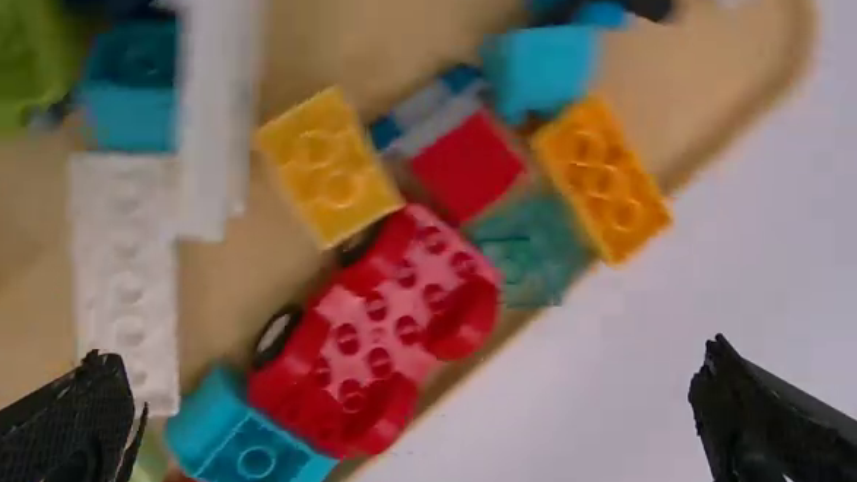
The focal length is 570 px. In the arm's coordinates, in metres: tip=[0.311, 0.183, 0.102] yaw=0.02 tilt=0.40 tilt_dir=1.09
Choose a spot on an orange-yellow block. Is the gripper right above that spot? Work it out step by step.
Orange-yellow block: pixel (603, 178)
Going straight down, the gripper lands at: (344, 245)
Offset right in the image ≈ 0.100 m
Offset up in the image ≈ 0.020 m
Image right, in the arm's axes = (cos(yaw), sin(yaw)) = (cos(0.02), sin(0.02)) = (1.000, 0.020)
Image up, in the arm's axes = (-sin(yaw), cos(yaw)) = (-0.020, 1.000)
Move = offset right × image right + offset up × image up = 0.100 × (1.000, 0.020) + 0.020 × (-0.020, 1.000) = (0.100, 0.022) m
Target = tip + move = (0.311, 0.183) + (0.100, 0.022) = (0.411, 0.205) m
Distance to move = √(0.100² + 0.022²) = 0.102 m
Lined up (within 0.02 m)? 0.102 ≥ 0.02, so no
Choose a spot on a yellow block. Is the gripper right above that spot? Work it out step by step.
Yellow block: pixel (329, 165)
Going straight down, the gripper lands at: (344, 245)
Offset right in the image ≈ -0.004 m
Offset up in the image ≈ 0.028 m
Image right, in the arm's axes = (cos(yaw), sin(yaw)) = (cos(0.02), sin(0.02)) = (1.000, 0.020)
Image up, in the arm's axes = (-sin(yaw), cos(yaw)) = (-0.020, 1.000)
Move = offset right × image right + offset up × image up = -0.004 × (1.000, 0.020) + 0.028 × (-0.020, 1.000) = (-0.005, 0.028) m
Target = tip + move = (0.311, 0.183) + (-0.005, 0.028) = (0.306, 0.211) m
Distance to move = √((-0.005)² + 0.028²) = 0.028 m
Lined up (within 0.02 m)? 0.028 ≥ 0.02, so no
